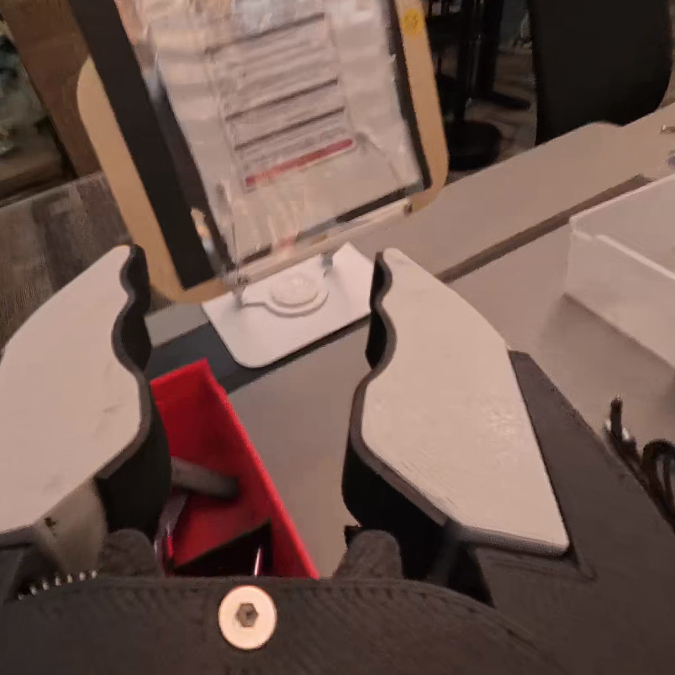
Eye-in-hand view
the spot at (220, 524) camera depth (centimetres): 42.6
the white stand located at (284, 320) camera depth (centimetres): 58.9
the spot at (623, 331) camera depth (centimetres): 56.2
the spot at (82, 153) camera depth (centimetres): 235.3
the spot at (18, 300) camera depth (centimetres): 176.3
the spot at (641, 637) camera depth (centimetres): 6.2
